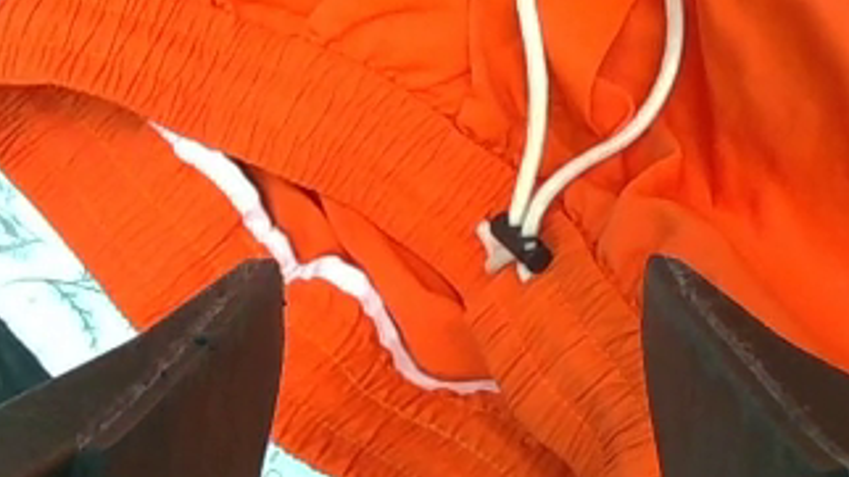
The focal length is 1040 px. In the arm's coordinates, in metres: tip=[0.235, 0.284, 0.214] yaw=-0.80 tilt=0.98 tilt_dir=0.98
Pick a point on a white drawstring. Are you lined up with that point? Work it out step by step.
White drawstring: at (512, 241)
Spot straight below the gripper: (621, 258)
Error right in the image ~ -0.035 m
Error up in the image ~ 0.005 m
Image right, in the arm's axes = (cos(yaw), sin(yaw)) = (cos(-0.80), sin(-0.80)) = (0.697, -0.717)
Image up, in the arm's axes = (-sin(yaw), cos(yaw)) = (0.717, 0.697)
Move = error right * image right + error up * image up = -0.035 * (0.697, -0.717) + 0.005 * (0.717, 0.697) = (-0.021, 0.029) m
Target = tip + move = (0.235, 0.284) + (-0.021, 0.029) = (0.214, 0.313) m
Distance to move = sqrt((-0.021)**2 + 0.029**2) = 0.036 m
Lined up (within 0.02 m)? 0.036 >= 0.02, so no
